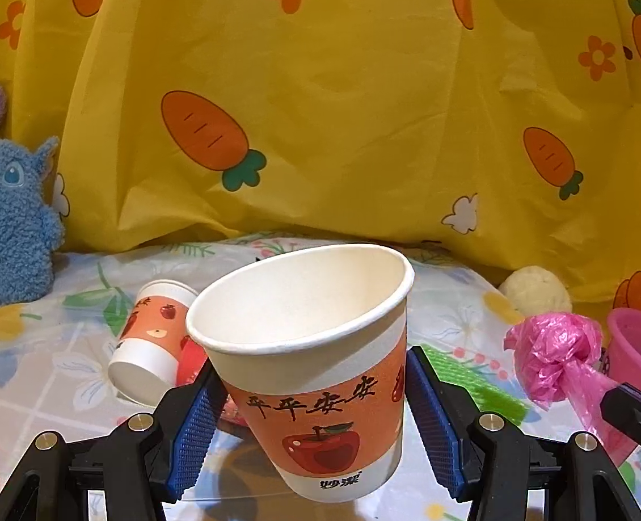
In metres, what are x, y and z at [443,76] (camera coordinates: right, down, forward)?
(0.136, -0.204, 0.326)

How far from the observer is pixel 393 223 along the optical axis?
1.494 feet

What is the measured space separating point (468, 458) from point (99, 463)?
8.7cm

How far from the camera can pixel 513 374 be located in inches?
12.00

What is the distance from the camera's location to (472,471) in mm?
60

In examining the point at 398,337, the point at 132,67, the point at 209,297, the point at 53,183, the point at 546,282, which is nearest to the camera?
the point at 398,337

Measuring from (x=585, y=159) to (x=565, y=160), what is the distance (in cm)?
5.3

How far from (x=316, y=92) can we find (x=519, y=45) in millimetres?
359

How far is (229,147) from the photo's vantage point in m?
0.426

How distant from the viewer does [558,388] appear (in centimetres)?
14.0

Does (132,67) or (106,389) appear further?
(132,67)

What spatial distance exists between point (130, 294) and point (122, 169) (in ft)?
0.448

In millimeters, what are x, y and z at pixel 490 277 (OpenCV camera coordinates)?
(292, 27, 544)

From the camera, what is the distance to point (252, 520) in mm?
157

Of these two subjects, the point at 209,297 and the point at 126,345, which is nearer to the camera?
the point at 209,297

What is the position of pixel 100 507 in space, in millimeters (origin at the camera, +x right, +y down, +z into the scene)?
(-131, 146, 134)

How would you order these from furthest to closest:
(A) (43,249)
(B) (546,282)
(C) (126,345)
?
(B) (546,282) > (A) (43,249) > (C) (126,345)

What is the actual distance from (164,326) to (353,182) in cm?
28.7

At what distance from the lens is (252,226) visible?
47.4cm

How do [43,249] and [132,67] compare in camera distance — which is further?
[43,249]

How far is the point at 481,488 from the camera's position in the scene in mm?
55

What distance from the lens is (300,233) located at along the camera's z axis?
0.479 meters

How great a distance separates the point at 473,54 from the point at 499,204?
249mm
